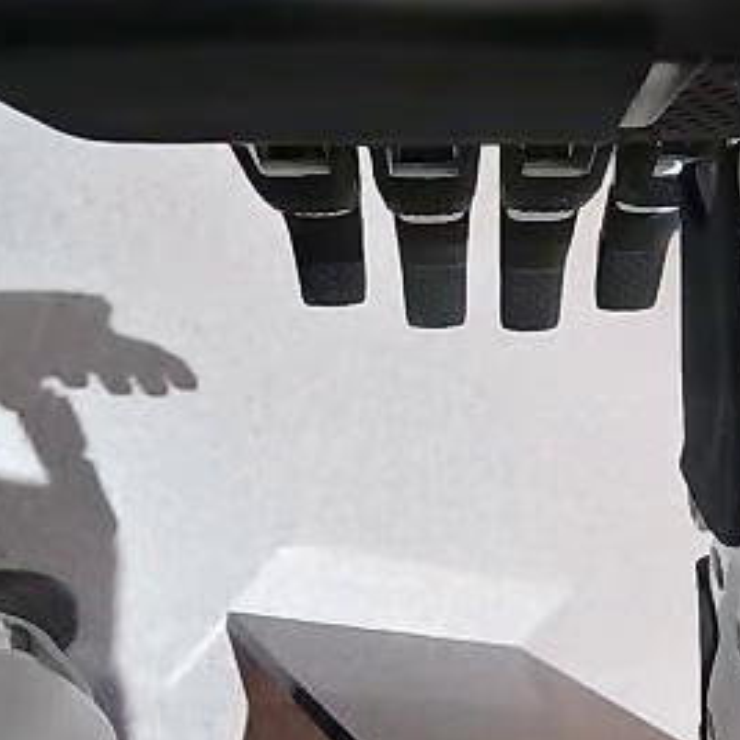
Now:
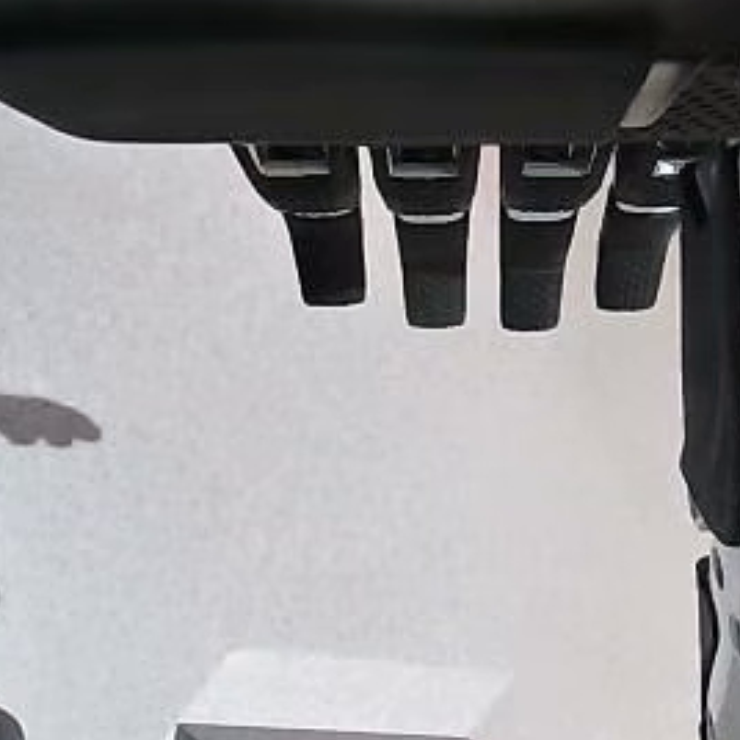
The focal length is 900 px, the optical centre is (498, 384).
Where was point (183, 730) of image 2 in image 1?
[234, 618]
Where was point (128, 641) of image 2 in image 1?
[181, 530]
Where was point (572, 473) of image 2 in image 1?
[644, 390]
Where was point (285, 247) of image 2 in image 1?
hidden
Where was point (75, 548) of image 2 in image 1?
[130, 435]
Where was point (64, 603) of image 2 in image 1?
[119, 489]
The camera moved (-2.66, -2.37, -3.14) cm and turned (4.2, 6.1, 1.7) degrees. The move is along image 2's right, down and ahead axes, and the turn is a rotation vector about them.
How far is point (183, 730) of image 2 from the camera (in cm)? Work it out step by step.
In image 1: (234, 618)
Lens distortion: small
With the camera's turn undone = (234, 618) rotated by (-4.2, -6.1, -1.7) degrees = (127, 710)
Shift in x = 127 - 183 = -56 px
Pixels from centre = 127 - 498 = -371 px
Depth = (focal length * move right - pixels from centre * move ahead) / shift = (900 * (-2.66) - (-371) * (-3.14)) / (-56) = (-2394 - 1164.94) / (-56) = -3558.94 / (-56) = 63.6 cm
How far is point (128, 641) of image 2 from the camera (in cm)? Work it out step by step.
In image 1: (181, 530)
Lens distortion: small
With the camera's turn undone = (181, 530) rotated by (-4.2, -6.1, -1.7) degrees = (68, 618)
Shift in x = 68 - 128 = -60 px
Pixels from centre = 68 - 498 = -430 px
Depth = (focal length * move right - pixels from centre * move ahead) / shift = (900 * (-2.66) - (-430) * (-3.14)) / (-60) = (-2394 - 1350.2) / (-60) = -3744.2 / (-60) = 62.4 cm
